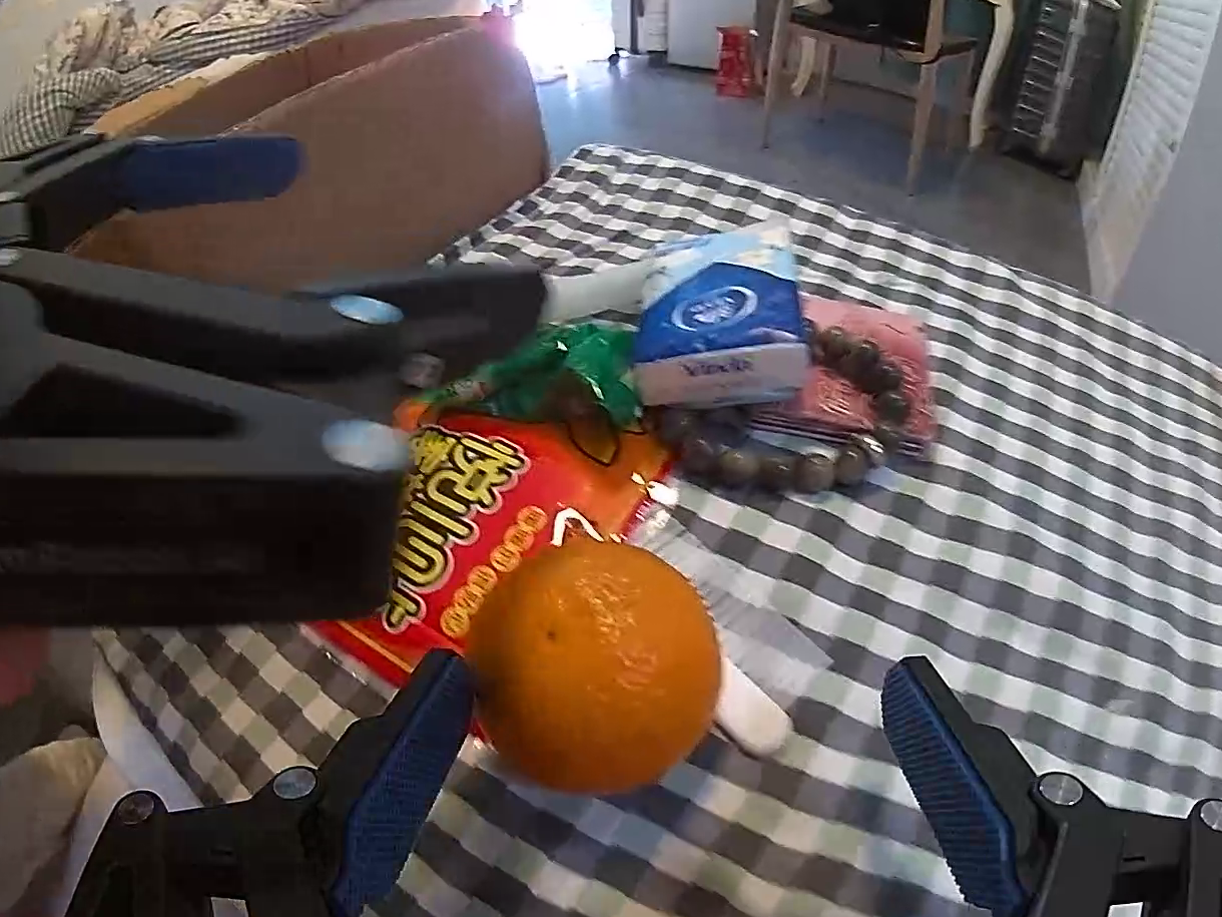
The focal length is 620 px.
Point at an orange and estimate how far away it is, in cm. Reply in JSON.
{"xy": [594, 653], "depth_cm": 10.6}
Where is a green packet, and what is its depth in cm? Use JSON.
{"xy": [578, 364], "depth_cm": 17.6}
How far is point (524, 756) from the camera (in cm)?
10.8
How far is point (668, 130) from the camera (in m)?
1.667
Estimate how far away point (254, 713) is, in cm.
13.3
